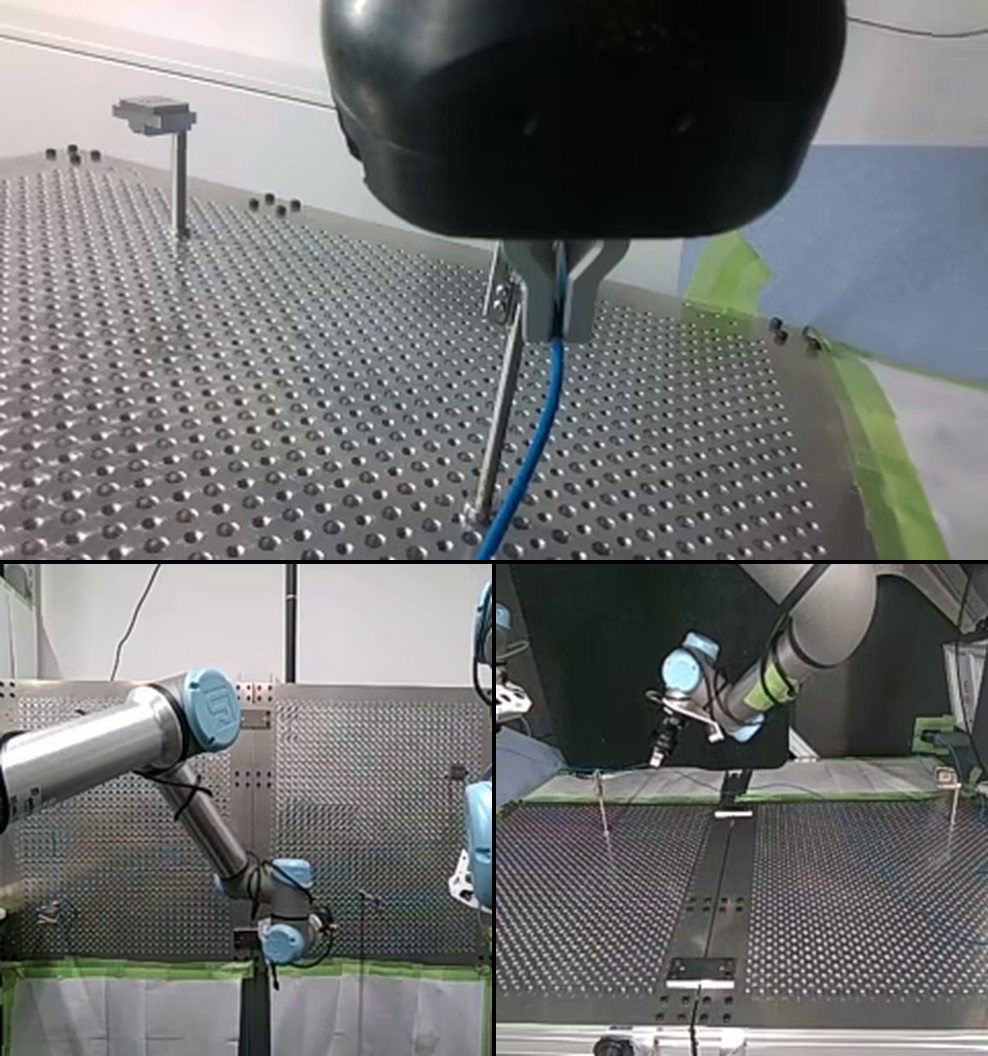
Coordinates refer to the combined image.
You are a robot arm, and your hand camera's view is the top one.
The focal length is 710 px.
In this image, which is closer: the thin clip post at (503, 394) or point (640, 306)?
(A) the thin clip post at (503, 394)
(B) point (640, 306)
(A) the thin clip post at (503, 394)
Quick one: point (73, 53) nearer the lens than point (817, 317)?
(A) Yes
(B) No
(B) No
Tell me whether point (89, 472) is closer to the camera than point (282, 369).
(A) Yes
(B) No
(A) Yes
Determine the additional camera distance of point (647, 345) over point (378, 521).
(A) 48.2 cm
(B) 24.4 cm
(B) 24.4 cm
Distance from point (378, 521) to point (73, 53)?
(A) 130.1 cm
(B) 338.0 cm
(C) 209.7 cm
(A) 130.1 cm
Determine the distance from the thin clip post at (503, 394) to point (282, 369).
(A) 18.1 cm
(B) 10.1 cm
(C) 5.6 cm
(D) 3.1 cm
(A) 18.1 cm
